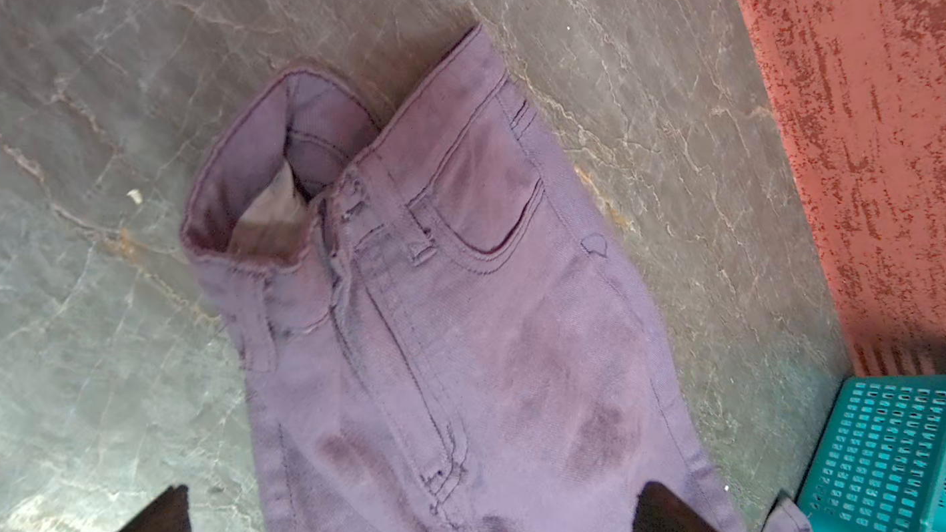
fingers to the waistband forward along the gripper's axis (cm)	12
left-right and up-down from the gripper axis to the waistband (cm; positive means right and down)	[-2, -3]
gripper lateral delta to the cloth at 468,414 (cm; positive means right)	+3
jaw tips to the cloth at 468,414 forward along the gripper's axis (cm)	11
